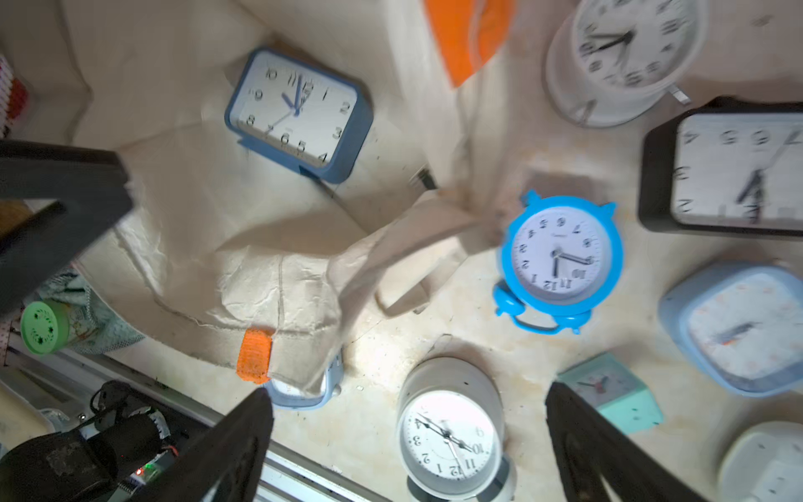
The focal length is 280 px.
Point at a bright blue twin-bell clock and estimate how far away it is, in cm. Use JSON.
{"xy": [561, 256], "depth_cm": 26.7}
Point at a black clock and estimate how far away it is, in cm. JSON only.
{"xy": [730, 169], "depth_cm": 23.9}
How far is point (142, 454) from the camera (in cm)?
35.4
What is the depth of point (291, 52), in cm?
31.6
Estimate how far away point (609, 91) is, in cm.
23.8
